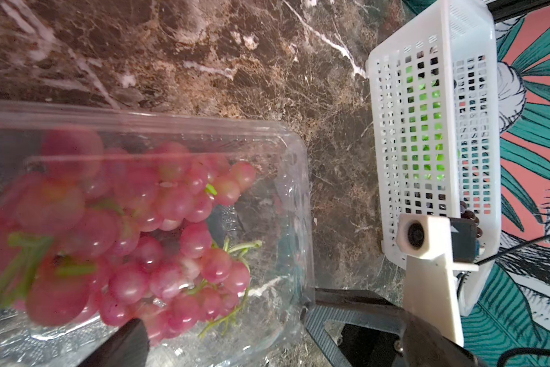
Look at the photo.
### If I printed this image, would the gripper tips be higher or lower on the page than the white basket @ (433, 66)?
lower

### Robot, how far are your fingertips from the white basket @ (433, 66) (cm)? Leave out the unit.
29.3

